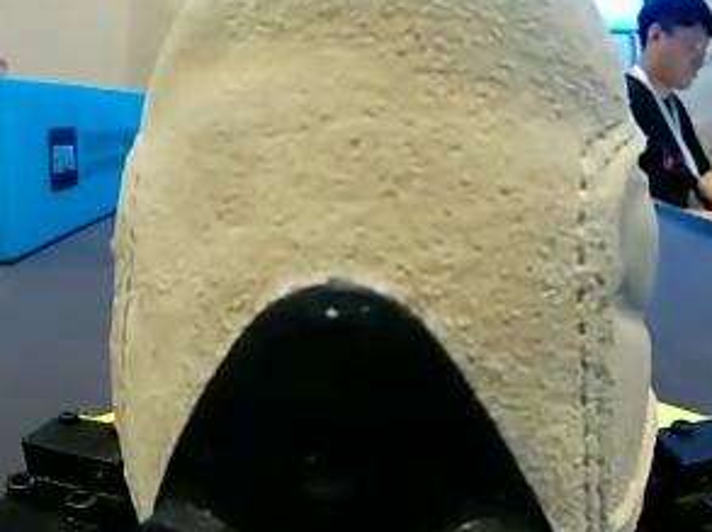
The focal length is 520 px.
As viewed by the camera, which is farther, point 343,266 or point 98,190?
point 98,190

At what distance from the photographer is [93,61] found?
2.343 meters

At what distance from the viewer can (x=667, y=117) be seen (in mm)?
1164

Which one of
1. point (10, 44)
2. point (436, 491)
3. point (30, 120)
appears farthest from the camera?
point (10, 44)

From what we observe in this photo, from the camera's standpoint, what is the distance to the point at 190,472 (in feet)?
0.170

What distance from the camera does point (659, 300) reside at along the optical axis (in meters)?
0.252

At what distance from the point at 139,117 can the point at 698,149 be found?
1.489 m

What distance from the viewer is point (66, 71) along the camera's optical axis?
2.247m

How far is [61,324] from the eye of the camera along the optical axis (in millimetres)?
237

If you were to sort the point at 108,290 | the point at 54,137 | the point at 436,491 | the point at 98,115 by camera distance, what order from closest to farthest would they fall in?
the point at 436,491 < the point at 108,290 < the point at 54,137 < the point at 98,115

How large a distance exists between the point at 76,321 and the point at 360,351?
9.69 inches

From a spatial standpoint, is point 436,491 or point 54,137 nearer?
point 436,491

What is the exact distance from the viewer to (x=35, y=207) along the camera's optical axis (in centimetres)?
36.8

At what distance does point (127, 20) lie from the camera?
2.420 metres

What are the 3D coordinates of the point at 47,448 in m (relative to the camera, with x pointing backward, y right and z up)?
(-0.070, -0.051, -0.032)

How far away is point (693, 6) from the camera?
3.145 feet

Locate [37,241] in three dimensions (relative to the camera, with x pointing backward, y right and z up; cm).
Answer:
(-37.3, -26.8, 1.1)

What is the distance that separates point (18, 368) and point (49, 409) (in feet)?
0.142

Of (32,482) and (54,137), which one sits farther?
(54,137)

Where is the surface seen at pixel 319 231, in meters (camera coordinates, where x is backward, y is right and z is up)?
(-0.051, -0.004, 0.003)

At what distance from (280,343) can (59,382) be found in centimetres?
18.1

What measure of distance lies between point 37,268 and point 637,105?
4.379ft
